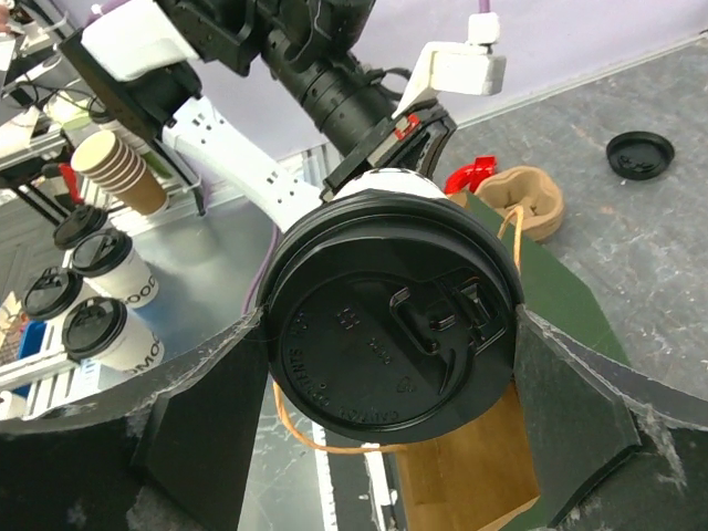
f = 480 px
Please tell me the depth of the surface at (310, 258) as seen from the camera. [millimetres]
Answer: In camera coordinates, the surface at (310, 258) has a depth of 137 millimetres.
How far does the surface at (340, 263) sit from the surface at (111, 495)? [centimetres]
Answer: The distance of the surface at (111, 495) from the surface at (340, 263) is about 8.0 centimetres.
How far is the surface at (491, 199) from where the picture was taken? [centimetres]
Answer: The distance between the lens and the surface at (491, 199) is 65.6 centimetres.
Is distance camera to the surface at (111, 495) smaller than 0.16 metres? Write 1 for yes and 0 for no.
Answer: 1
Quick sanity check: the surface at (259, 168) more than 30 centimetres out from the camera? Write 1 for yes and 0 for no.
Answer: 1
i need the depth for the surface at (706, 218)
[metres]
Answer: The distance from the camera to the surface at (706, 218) is 0.591 metres.
